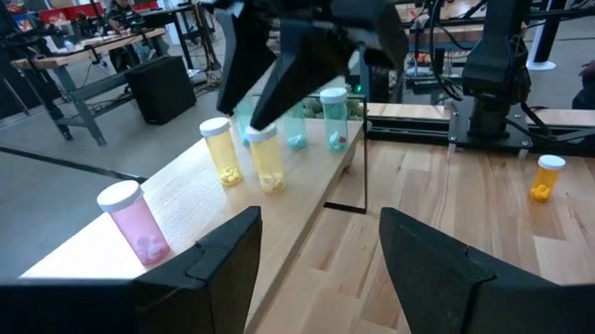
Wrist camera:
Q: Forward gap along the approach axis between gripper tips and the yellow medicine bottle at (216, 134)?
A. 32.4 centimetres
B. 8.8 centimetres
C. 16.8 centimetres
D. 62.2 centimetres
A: C. 16.8 centimetres
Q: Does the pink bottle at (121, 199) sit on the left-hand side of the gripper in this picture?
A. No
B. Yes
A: B. Yes
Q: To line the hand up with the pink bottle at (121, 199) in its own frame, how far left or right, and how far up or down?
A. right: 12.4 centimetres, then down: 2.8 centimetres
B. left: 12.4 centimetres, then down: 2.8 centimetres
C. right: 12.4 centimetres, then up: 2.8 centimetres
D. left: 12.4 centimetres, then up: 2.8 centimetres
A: B. left: 12.4 centimetres, then down: 2.8 centimetres
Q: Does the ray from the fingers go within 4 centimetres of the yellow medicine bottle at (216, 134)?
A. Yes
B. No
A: B. No
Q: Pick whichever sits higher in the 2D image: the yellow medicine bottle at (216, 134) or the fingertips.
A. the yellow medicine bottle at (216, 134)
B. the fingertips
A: A. the yellow medicine bottle at (216, 134)
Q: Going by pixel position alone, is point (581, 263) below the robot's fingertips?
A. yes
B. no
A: A. yes
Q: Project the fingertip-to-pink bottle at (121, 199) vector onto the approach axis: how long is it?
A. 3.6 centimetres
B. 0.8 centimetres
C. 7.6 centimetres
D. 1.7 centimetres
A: C. 7.6 centimetres
